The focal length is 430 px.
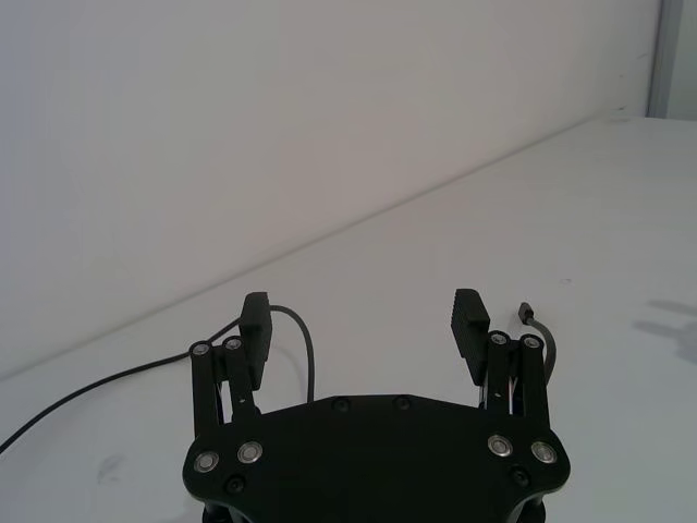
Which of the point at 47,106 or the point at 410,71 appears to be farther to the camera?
the point at 410,71

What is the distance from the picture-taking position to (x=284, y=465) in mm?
96

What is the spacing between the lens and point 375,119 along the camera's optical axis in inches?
19.82

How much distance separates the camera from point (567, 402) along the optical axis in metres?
0.264

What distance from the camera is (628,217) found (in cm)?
43.6

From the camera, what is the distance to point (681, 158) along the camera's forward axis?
533 millimetres

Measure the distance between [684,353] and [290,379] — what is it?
271 millimetres

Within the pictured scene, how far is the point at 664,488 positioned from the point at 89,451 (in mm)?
351

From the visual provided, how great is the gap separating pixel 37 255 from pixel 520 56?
610mm

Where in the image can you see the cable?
(308, 341)

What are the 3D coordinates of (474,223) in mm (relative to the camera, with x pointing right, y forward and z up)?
(142, 479, 44)

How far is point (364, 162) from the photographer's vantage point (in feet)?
1.692

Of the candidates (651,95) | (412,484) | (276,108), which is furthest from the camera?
(651,95)

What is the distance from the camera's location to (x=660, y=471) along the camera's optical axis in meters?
0.223

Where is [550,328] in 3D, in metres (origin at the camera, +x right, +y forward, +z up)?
(0.153, 0.321, -0.049)

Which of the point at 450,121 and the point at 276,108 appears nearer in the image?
the point at 276,108

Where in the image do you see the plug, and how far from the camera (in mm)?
[525, 312], 328 mm

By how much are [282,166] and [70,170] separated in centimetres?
19.4

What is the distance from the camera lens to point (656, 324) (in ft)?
1.010
